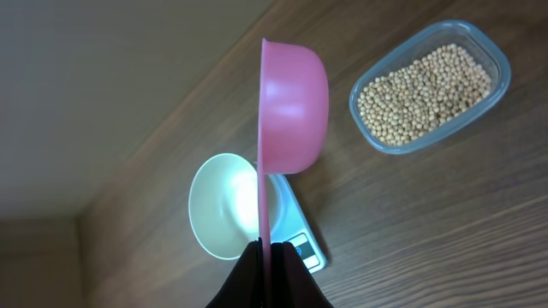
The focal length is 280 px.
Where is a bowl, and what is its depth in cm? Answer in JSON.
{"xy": [446, 32], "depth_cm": 31.8}
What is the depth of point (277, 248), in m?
0.085
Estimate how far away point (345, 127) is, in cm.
44.5
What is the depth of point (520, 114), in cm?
32.2
